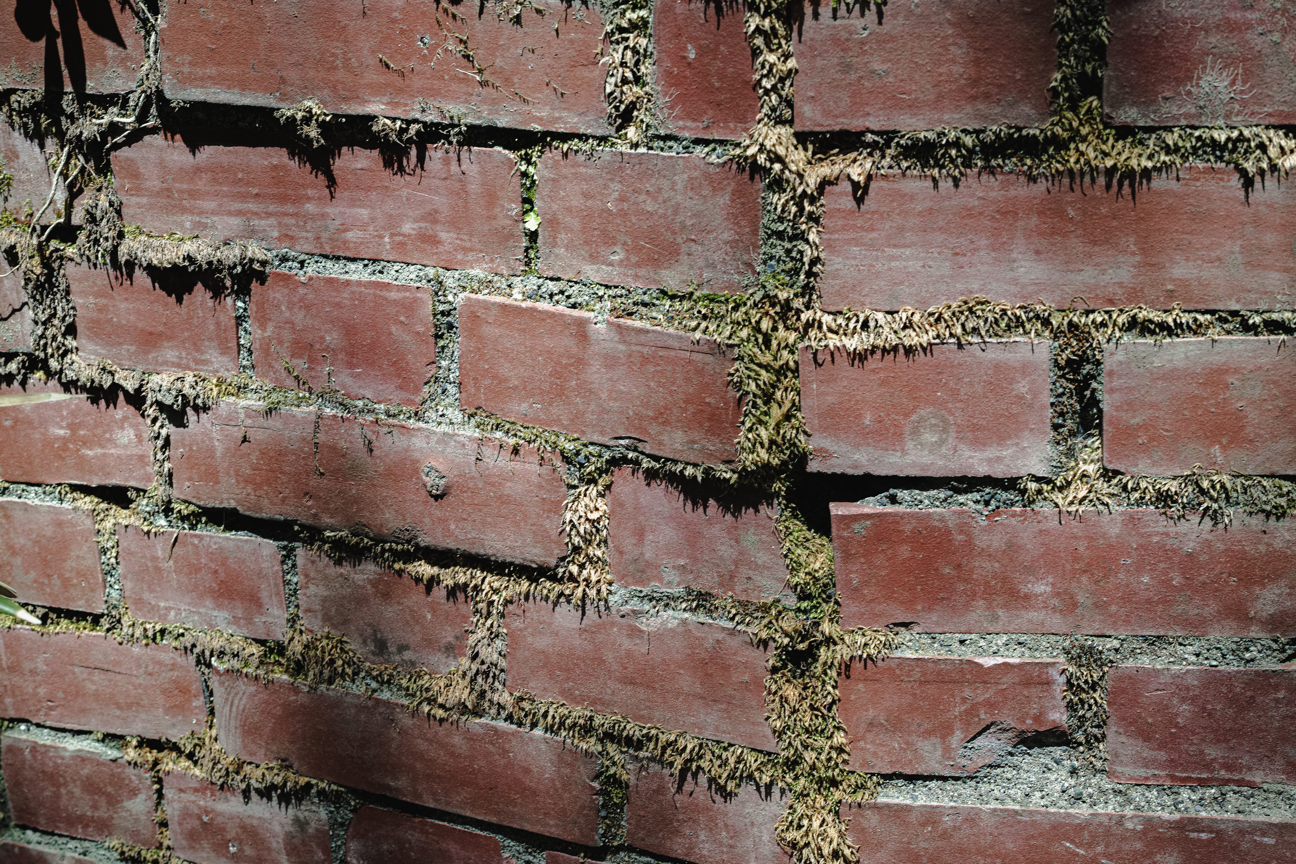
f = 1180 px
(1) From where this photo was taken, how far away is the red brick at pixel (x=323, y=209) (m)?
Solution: 0.581
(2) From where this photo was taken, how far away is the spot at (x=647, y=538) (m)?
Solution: 0.569
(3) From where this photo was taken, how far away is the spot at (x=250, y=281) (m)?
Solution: 0.600
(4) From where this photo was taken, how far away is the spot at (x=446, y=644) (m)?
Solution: 0.611
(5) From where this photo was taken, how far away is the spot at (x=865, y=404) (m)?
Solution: 0.532
